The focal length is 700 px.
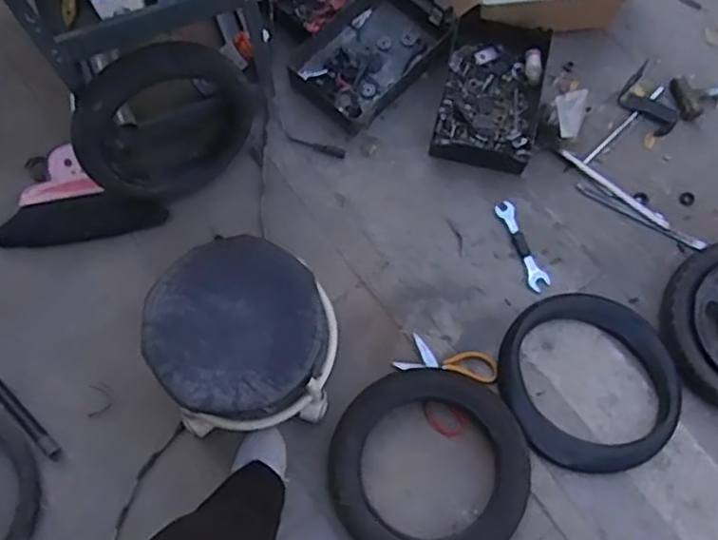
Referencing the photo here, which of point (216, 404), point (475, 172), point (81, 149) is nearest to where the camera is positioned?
point (216, 404)

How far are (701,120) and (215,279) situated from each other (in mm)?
1142

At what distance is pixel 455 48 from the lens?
1590 mm

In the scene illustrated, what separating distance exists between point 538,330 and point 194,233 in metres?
0.741

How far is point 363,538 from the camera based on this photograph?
125.8cm

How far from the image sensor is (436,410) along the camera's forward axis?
135.2 centimetres

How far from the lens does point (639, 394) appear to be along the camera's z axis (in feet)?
4.546

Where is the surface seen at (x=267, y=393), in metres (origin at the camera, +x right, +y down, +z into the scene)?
(-0.152, 0.205, 1.156)

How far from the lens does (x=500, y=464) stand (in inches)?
50.93

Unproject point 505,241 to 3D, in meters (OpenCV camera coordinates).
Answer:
(0.311, -0.061, 1.472)

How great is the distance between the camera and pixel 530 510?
1315 millimetres

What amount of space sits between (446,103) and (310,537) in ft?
3.153

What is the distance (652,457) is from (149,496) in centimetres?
97.1

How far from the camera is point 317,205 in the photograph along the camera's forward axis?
149.0 cm

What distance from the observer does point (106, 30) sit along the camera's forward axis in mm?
1189

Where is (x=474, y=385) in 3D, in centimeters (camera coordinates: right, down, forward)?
(22.2, 22.2, 133.5)

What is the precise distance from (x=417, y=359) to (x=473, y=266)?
0.764ft

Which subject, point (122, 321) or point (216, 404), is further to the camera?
point (122, 321)

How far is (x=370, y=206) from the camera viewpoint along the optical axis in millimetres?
1488

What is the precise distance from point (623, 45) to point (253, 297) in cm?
107.1

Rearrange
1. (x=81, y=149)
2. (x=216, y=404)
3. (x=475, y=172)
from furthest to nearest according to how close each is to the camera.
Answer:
(x=475, y=172) → (x=81, y=149) → (x=216, y=404)
